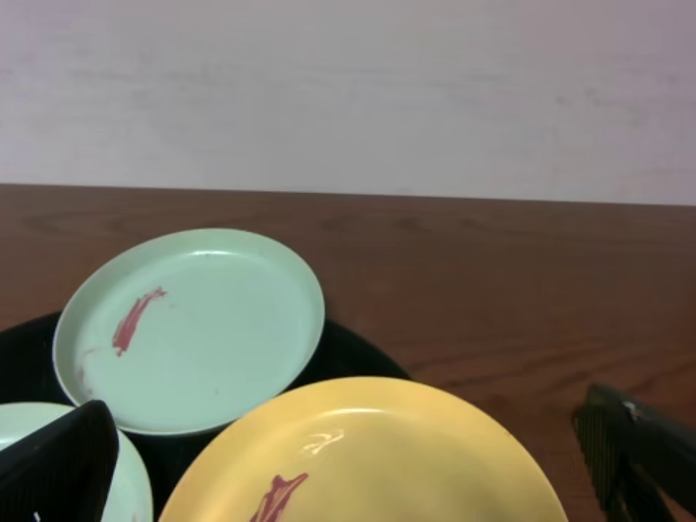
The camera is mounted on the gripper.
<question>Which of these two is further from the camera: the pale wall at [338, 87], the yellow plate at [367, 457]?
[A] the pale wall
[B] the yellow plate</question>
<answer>[A]</answer>
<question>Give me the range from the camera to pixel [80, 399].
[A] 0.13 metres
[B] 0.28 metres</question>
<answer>[B]</answer>
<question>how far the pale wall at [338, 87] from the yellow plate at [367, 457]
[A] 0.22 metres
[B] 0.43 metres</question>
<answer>[B]</answer>
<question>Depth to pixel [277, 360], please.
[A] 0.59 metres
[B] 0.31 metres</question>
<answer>[B]</answer>
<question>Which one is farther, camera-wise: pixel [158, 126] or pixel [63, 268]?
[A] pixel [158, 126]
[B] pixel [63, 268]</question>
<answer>[A]</answer>
